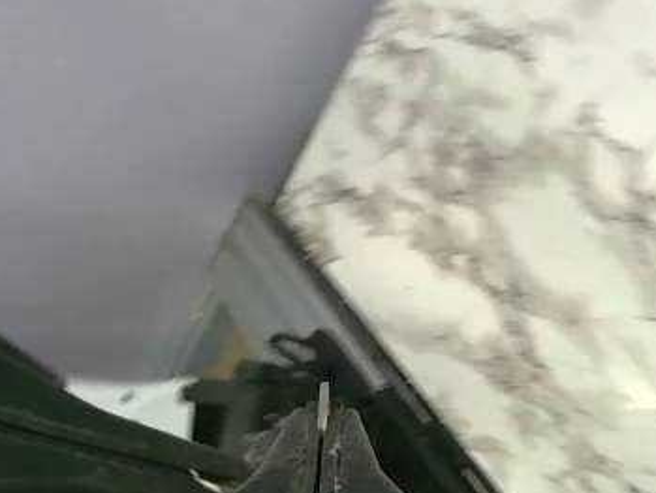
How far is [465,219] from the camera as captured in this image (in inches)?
20.57

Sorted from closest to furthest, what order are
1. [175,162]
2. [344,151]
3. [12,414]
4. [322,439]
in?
1. [322,439]
2. [12,414]
3. [344,151]
4. [175,162]

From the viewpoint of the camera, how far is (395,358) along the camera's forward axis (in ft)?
1.80

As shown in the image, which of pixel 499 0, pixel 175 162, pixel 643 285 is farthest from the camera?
pixel 175 162

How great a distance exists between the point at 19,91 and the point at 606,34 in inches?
17.04

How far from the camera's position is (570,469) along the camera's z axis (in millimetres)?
416

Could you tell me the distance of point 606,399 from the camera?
40.8cm

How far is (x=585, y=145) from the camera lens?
1.504ft

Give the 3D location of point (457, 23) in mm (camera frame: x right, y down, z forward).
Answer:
(98, -166, 570)

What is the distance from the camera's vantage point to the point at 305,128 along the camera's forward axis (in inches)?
28.93

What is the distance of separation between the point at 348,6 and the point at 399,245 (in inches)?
9.53

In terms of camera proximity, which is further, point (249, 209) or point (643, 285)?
point (249, 209)

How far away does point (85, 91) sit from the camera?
0.62 meters

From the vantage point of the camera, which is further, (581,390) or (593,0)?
(593,0)

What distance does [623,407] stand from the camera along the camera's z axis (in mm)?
399

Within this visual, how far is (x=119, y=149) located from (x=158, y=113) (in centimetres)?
4.6

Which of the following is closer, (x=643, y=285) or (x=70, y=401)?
(x=70, y=401)

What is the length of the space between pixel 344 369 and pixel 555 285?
187 mm

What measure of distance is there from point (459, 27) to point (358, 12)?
148 mm

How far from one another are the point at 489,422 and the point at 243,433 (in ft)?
0.52

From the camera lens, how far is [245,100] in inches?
27.22

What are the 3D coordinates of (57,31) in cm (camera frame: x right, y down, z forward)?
(-20.5, -16.2, 58.7)

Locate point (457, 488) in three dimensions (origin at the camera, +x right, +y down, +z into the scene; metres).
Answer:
(0.087, 0.161, 0.475)
